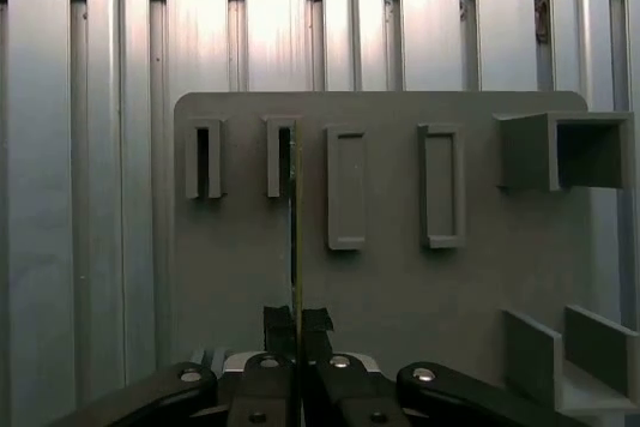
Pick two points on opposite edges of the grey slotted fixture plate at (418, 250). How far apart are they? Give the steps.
Actual size ~ 20.7 cm
Edges: (174, 252), (589, 252)
Size in pixels = 589 - 174 = 415 px
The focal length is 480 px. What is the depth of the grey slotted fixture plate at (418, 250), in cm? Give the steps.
Depth = focal length * actual size / size in pixels = 480 * 20.7 / 415 = 23.9 cm
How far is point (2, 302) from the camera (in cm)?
23.4
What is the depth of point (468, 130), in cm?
23.5
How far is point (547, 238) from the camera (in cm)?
23.5
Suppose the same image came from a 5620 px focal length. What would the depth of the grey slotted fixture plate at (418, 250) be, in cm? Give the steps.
Depth = focal length * actual size / size in pixels = 5620 * 20.7 / 415 = 280.3 cm
